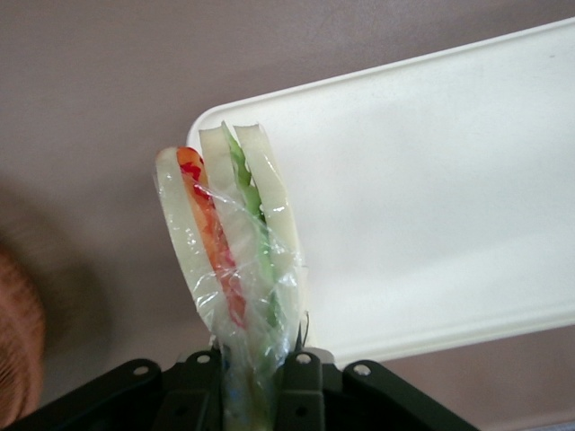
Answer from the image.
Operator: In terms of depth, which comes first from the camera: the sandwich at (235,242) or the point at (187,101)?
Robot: the sandwich at (235,242)
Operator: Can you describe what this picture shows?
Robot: A black gripper holds a plastic-wrapped sandwich with red and green fillings near the edge of an empty white tray, with part of a round brownish woven-looking object at the left.
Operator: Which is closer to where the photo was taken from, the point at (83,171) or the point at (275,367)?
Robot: the point at (275,367)
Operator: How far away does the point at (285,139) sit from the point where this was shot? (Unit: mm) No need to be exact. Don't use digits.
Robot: two hundred eighty-one millimetres
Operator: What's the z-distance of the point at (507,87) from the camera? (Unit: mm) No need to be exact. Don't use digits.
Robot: two hundred sixty-eight millimetres
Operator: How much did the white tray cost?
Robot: The photo can't show what the white tray cost.
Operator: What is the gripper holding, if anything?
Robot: It appears to be holding a sandwich in clear plastic wrap.
